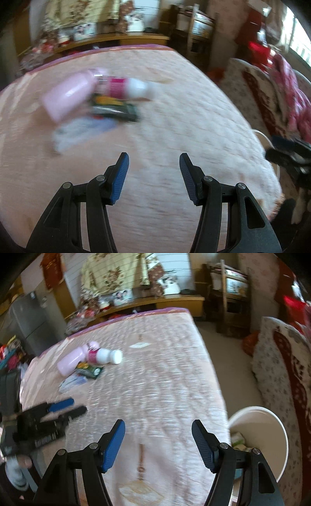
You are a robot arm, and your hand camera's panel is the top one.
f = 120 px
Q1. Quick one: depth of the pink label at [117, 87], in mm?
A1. Approximately 207 millimetres.

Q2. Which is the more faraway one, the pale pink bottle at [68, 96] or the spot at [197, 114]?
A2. I'd go with the spot at [197, 114].

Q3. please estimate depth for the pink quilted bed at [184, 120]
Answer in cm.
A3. It's about 23.0 centimetres away.

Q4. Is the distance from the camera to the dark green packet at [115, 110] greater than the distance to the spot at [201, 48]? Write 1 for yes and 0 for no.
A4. 0

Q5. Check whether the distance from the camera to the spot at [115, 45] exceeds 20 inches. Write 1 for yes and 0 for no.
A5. 1

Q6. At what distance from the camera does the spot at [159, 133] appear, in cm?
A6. 20.5 centimetres.

